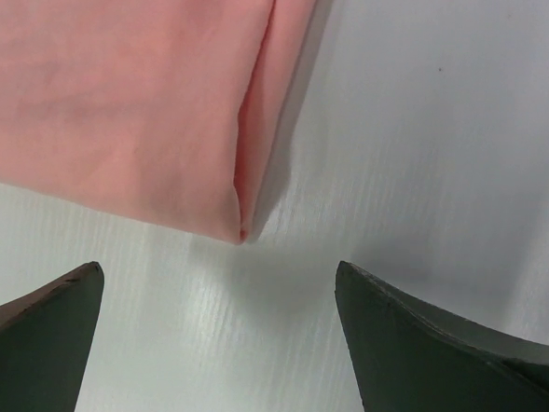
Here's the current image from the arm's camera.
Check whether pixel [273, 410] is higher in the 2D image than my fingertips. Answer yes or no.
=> No
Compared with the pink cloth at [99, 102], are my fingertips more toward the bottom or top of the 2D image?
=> Bottom
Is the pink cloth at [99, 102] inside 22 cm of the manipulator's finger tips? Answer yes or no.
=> Yes
